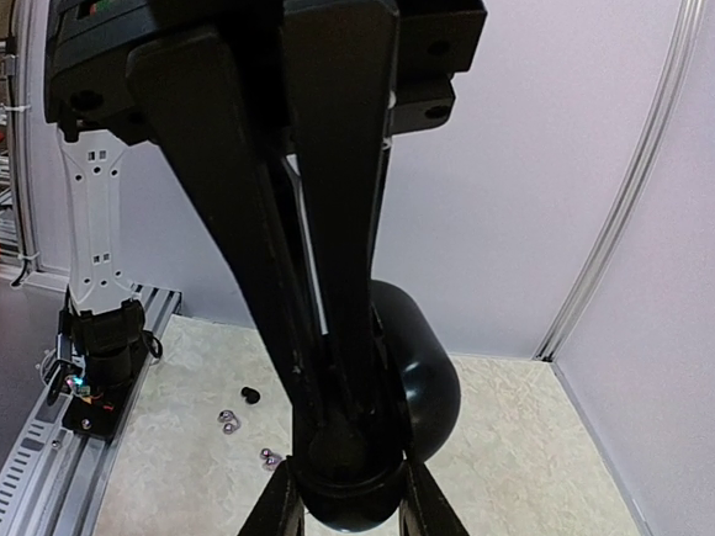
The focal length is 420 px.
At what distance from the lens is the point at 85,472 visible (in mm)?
358

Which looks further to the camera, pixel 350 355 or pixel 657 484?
pixel 657 484

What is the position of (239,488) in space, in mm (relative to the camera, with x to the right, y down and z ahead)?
(-129, 246, 411)

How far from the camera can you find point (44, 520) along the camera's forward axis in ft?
0.953

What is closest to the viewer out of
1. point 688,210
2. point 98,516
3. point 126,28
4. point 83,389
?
point 126,28

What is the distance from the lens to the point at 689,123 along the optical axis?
51.3 cm

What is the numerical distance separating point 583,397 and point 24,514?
866 millimetres

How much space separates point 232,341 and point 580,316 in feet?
2.108

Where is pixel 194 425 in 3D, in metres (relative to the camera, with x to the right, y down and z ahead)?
(-0.200, 0.195, 0.466)

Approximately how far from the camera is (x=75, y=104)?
0.071 metres

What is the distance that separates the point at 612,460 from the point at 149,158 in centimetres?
88.2

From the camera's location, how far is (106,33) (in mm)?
60

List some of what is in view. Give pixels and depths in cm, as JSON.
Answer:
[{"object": "black charging case", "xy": [424, 364], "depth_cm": 7.9}]

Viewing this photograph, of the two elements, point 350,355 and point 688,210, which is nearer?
point 350,355

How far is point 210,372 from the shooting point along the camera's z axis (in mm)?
548

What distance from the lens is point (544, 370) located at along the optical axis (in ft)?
2.438

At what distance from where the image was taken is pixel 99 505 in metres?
0.333

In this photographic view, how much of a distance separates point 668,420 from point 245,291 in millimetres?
685
